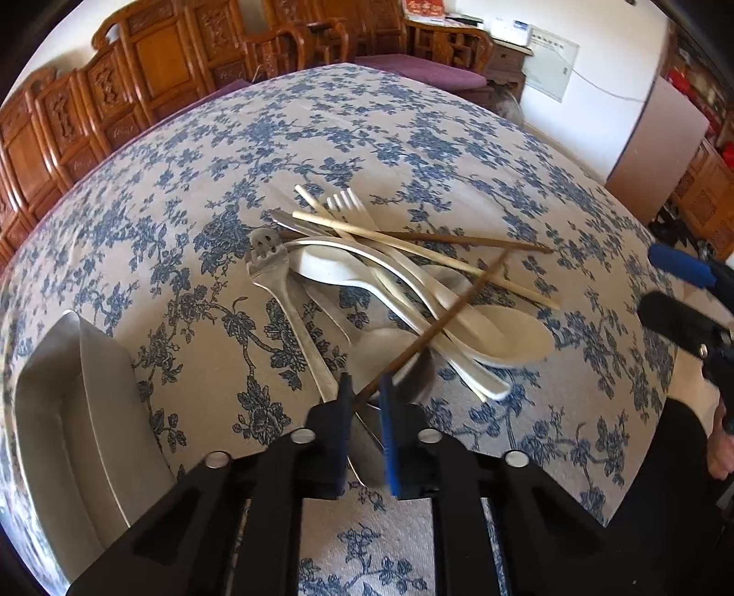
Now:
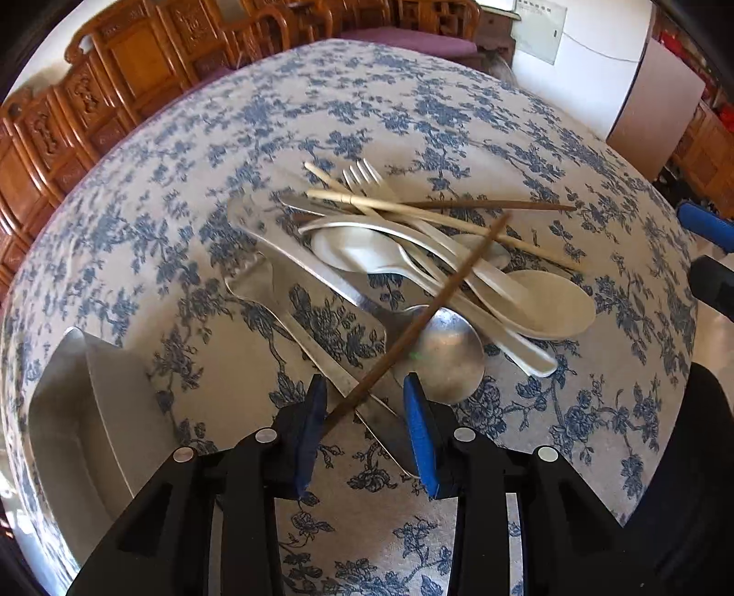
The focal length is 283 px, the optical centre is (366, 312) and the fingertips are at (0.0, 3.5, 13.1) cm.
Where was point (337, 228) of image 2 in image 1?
[318, 246]
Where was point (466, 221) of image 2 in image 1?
[439, 252]
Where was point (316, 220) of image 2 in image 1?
[300, 238]
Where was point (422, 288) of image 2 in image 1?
[388, 311]
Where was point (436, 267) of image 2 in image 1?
[402, 293]
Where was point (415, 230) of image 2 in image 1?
[387, 257]
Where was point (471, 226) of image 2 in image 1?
[443, 257]
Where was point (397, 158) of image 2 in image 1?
[382, 188]
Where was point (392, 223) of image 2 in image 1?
[366, 248]
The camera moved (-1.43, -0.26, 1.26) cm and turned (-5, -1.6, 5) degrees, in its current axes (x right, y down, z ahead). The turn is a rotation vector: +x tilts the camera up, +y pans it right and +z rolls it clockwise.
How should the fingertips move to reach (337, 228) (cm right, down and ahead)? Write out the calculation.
Match in image 1: (318, 246)
Lens distortion: too large to triangulate
Estimated depth: about 15.0 cm
Right of the camera: about -1.6 cm
Down from the camera: about -4.6 cm
Offset = (right, down, depth) - fingertips = (-1.6, -4.6, 15.0) - (0.0, 3.5, 13.1) = (-1.6, -8.1, 1.9) cm
Would the fingertips close on that exact spot? no
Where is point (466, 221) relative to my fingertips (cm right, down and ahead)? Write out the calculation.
Match in image 1: (439, 252)
Lens distortion: too large to triangulate
Estimated depth: about 15.4 cm
Right of the camera: about 5.9 cm
Down from the camera: about -5.4 cm
Offset = (right, down, depth) - fingertips = (5.9, -5.4, 15.4) - (0.0, 3.5, 13.1) = (5.9, -8.9, 2.3) cm
Would the fingertips close on that exact spot? no
